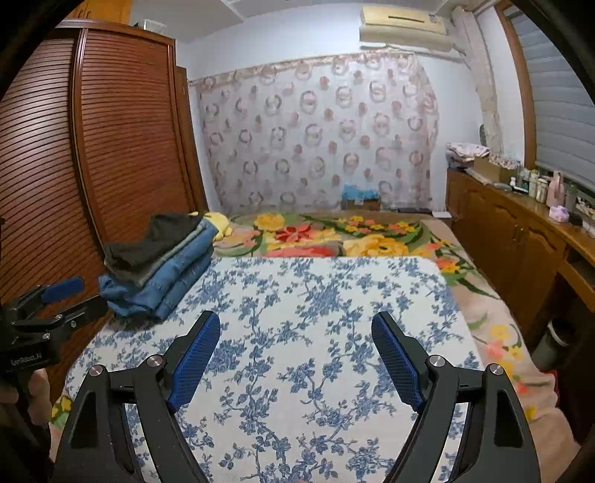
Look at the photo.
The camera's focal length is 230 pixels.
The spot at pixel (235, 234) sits 1.3 m from the camera.
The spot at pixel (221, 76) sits 1.7 m from the camera.
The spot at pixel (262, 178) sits 2.1 m from the camera.
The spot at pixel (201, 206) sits 1.4 m from the camera.
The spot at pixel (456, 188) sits 1.6 m from the camera.
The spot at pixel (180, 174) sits 1.2 m from the camera.
